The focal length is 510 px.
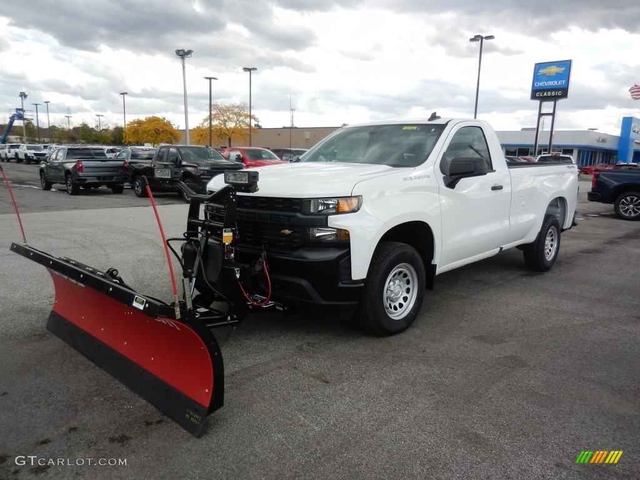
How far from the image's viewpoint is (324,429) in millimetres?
3141

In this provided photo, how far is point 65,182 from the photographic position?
18625 millimetres

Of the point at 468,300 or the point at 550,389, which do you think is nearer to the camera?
the point at 550,389

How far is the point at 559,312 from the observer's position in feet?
18.1

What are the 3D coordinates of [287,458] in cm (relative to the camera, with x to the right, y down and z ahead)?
(-18, 123, 285)

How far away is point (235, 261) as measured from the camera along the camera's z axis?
3922mm

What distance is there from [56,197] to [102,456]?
16527mm

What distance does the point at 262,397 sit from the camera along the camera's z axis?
3.53 m

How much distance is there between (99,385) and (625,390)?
3.84m

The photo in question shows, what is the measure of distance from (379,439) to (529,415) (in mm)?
1056

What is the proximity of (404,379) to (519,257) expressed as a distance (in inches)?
213

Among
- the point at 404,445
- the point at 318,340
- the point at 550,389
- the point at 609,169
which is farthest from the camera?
the point at 609,169

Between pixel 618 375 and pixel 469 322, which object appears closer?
pixel 618 375

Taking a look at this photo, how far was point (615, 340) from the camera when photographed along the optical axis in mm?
4699

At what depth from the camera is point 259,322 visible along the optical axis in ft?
16.4

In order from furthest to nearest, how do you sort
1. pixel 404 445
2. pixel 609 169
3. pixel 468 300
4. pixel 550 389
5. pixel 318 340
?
pixel 609 169
pixel 468 300
pixel 318 340
pixel 550 389
pixel 404 445

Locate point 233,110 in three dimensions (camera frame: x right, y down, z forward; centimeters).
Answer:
(-965, -1446, 5647)

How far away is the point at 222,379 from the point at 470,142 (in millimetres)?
3939

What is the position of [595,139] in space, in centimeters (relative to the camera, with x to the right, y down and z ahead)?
(3377, -1238, 6212)

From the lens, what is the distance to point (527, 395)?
359 centimetres

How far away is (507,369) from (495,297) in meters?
2.14

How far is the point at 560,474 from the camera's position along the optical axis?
273cm

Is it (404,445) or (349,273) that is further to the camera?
(349,273)
